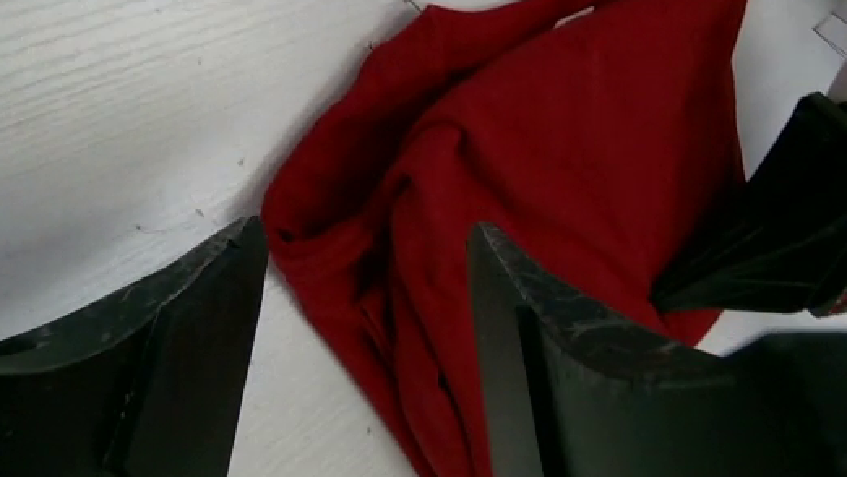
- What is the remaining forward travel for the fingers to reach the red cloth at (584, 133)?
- 98 millimeters.
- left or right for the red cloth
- Right.
